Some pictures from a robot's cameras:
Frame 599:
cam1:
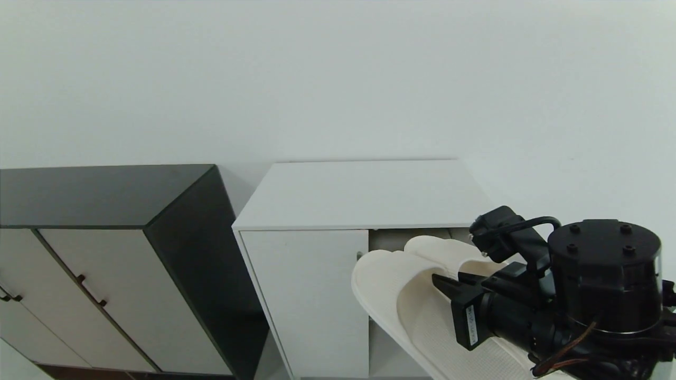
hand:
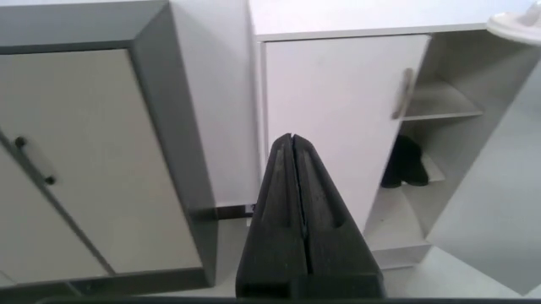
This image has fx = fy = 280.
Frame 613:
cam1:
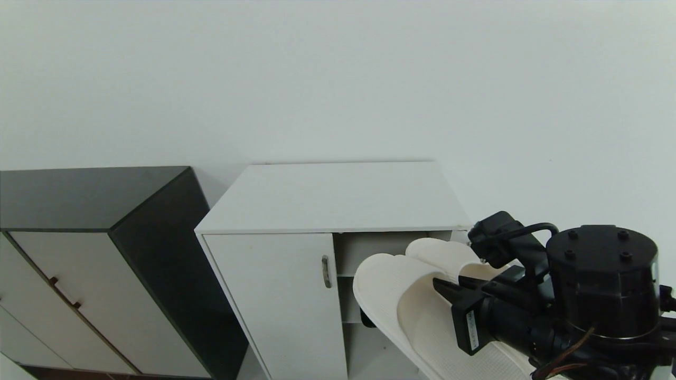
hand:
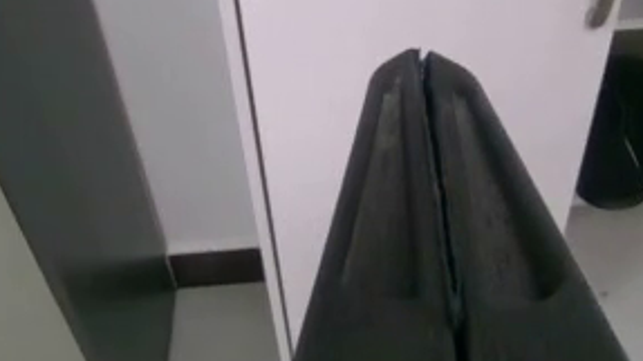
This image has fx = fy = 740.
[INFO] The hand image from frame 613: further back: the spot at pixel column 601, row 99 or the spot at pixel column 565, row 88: the spot at pixel column 601, row 99
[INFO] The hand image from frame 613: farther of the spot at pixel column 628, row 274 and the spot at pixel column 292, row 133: the spot at pixel column 628, row 274
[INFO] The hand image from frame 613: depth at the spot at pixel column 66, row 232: 682 mm
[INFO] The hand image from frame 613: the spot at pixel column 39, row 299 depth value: 661 mm
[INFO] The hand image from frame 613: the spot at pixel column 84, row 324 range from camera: 710 mm
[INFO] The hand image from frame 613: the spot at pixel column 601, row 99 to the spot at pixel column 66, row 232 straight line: 552 mm
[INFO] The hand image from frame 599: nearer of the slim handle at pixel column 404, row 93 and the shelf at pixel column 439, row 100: the slim handle
